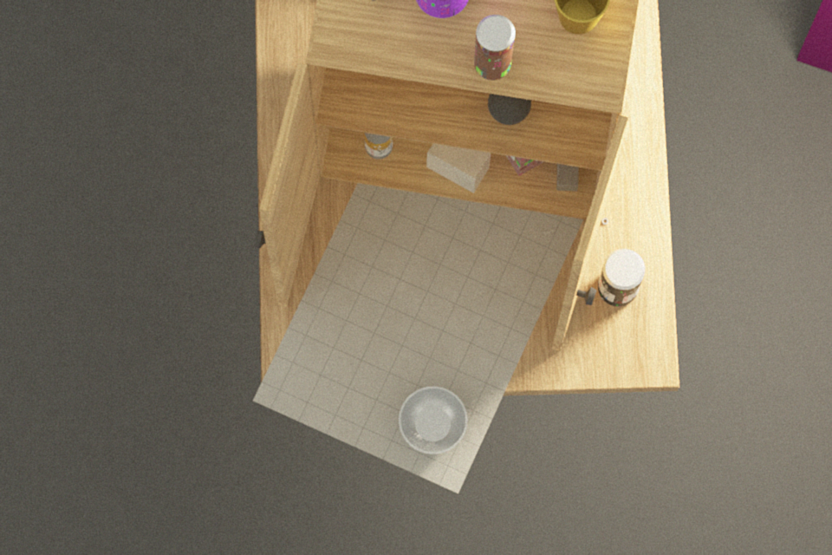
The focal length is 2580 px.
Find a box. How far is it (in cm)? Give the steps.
Pixel: (458, 165)
Edge pixels: (432, 145), (484, 174)
Apparent span = √((484 - 432)² + (174 - 145)²) = 60 px
Physical span ≈ 9.6 cm
Depth = focal length · physical span / apparent span = 2580 · 9.6 / 60 = 412.8 cm
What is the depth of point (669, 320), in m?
4.18
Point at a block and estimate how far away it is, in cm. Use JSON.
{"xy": [567, 178], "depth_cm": 420.1}
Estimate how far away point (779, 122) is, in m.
5.11
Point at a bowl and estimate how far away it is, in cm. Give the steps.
Pixel: (432, 420)
Edge pixels: (399, 420), (466, 420)
Apparent span = 466 - 399 = 67 px
Physical span ≈ 10.8 cm
Depth = focal length · physical span / apparent span = 2580 · 10.8 / 67 = 415.9 cm
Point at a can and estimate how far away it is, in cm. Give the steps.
Pixel: (620, 277)
Edge pixels: (602, 271), (639, 284)
Apparent span = √((639 - 602)² + (284 - 271)²) = 39 px
Physical span ≈ 6.3 cm
Depth = focal length · physical span / apparent span = 2580 · 6.3 / 39 = 416.8 cm
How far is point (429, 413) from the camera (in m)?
4.13
